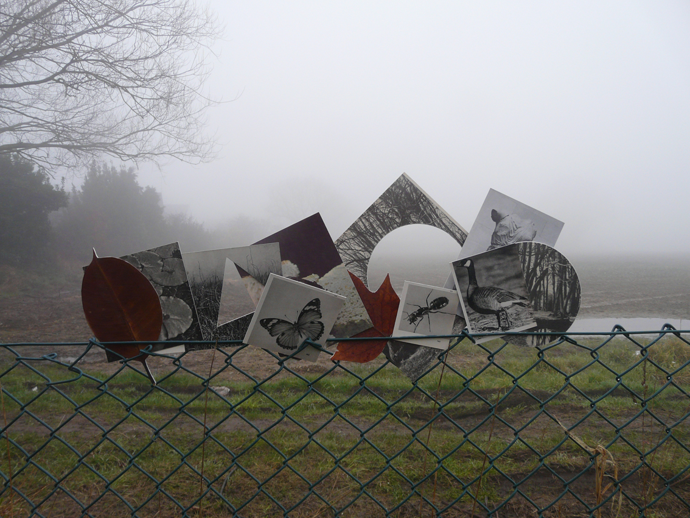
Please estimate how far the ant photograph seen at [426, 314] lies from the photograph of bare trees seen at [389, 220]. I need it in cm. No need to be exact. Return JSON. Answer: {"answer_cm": 16}
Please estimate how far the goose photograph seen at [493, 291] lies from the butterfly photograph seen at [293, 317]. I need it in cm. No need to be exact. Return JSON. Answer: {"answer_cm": 27}
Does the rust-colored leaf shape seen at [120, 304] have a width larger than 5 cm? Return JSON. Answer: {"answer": true}
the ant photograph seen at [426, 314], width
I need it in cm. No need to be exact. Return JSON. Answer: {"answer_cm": 8}
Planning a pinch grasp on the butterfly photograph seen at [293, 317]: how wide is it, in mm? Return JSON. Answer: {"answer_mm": 107}
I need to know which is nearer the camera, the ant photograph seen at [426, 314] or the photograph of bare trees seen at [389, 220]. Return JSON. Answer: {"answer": "ant photograph"}
